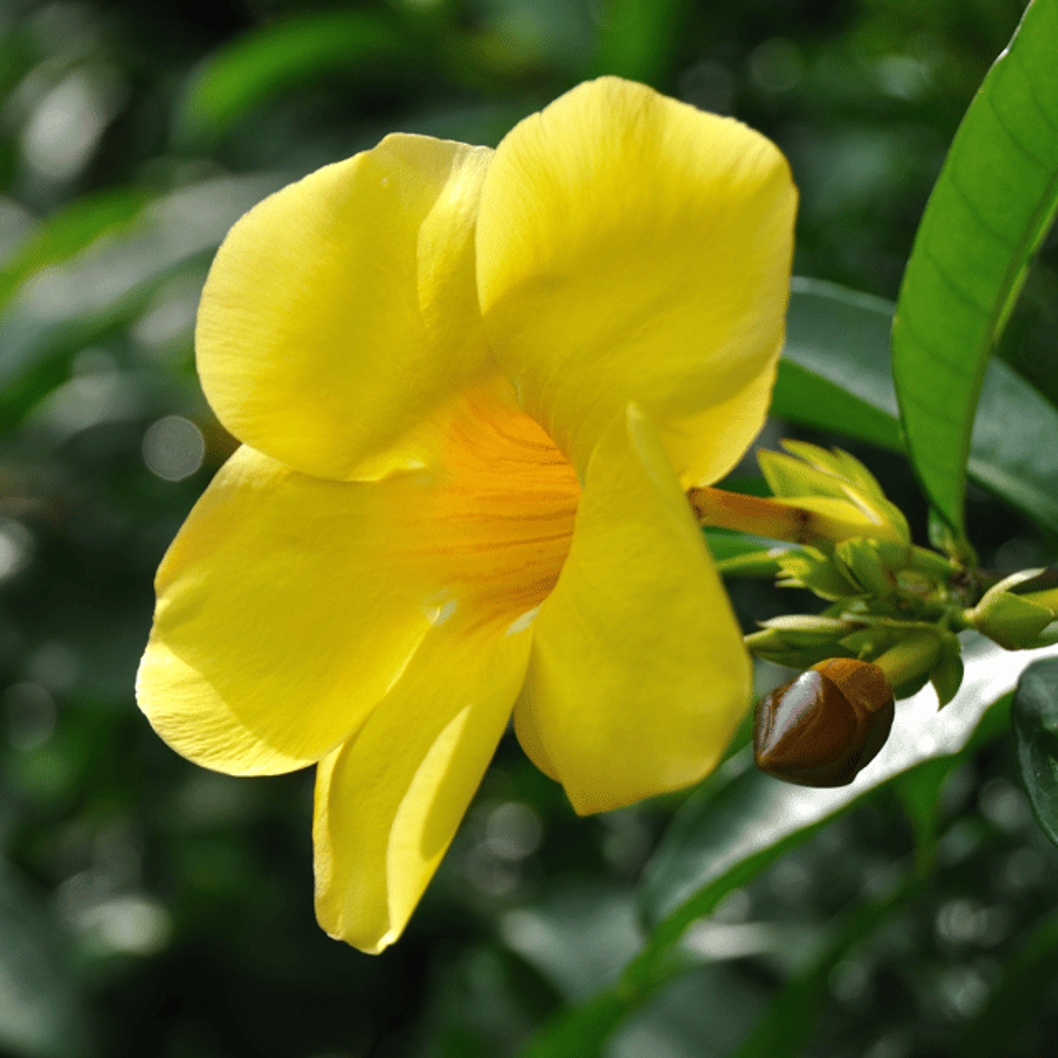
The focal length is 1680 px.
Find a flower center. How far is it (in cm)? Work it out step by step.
Pixel: (498, 511)
Opposite edges: (496, 619), (498, 397)
Apparent span = √((498 − 496)² + (619 − 397)²) = 222 px
Actual span ≈ 2.5 cm
Depth = focal length × actual span ÷ apparent span = 1680 × 2.5 ÷ 222 = 18.9 cm
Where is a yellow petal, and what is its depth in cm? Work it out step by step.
Pixel: (344, 582)
Opposite edges: (146, 708), (559, 453)
Apparent span = √((559 − 146)² + (708 − 453)²) = 485 px
Actual span ≈ 5.2 cm
Depth = focal length × actual span ÷ apparent span = 1680 × 5.2 ÷ 485 = 18.0 cm
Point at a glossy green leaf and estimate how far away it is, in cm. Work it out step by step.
Pixel: (797, 810)
Opposite edges: (645, 896), (1055, 648)
Apparent span = √((1055 − 645)² + (896 − 648)²) = 479 px
Actual span ≈ 6.1 cm
Depth = focal length × actual span ÷ apparent span = 1680 × 6.1 ÷ 479 = 21.4 cm
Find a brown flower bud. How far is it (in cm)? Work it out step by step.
Pixel: (824, 723)
Opposite edges: (759, 767), (886, 681)
Apparent span = √((886 − 759)² + (767 − 681)²) = 153 px
Actual span ≈ 1.4 cm
Depth = focal length × actual span ÷ apparent span = 1680 × 1.4 ÷ 153 = 15.4 cm
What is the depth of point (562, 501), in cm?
19.7
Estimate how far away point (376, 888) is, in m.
0.17
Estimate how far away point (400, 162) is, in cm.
17.3
